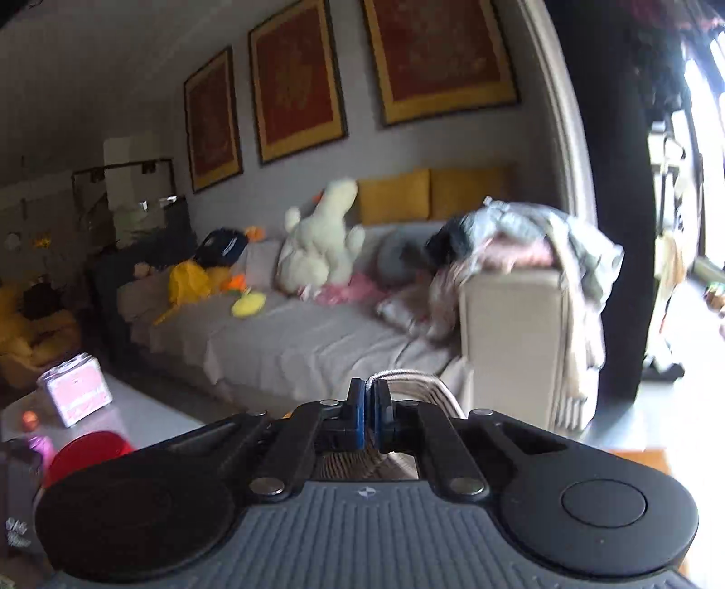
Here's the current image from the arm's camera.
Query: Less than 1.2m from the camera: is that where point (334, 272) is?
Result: No.
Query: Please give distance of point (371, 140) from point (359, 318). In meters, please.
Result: Around 0.99m.
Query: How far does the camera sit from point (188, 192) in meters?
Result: Around 2.53m.
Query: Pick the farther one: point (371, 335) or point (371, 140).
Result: Point (371, 140).
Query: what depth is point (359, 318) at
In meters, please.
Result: Around 1.18m.
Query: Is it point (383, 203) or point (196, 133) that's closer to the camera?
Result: Point (383, 203).
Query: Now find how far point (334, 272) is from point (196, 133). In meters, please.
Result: Around 1.97m.
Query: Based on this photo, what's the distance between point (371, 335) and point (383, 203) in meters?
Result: Around 0.78m.
